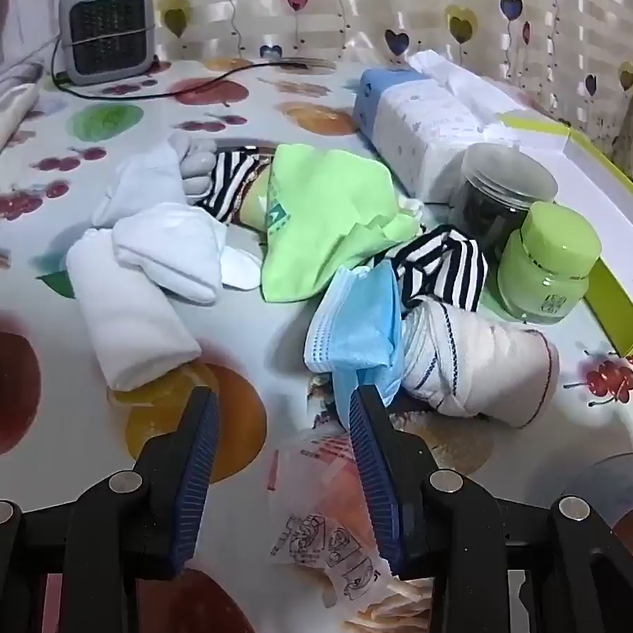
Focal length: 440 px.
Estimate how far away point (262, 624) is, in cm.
12.8
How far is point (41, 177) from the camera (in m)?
0.32
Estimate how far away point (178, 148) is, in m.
0.27
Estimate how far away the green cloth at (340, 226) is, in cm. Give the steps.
Real span ~ 8.6 cm
Edges: (266, 221), (417, 232)
Span in the image = sqrt((417 - 266)**2 + (232 - 221)**2) = 151 px
Distance = focal length * real span / span in the image = 440 * 8.6 / 151 = 25.1 cm
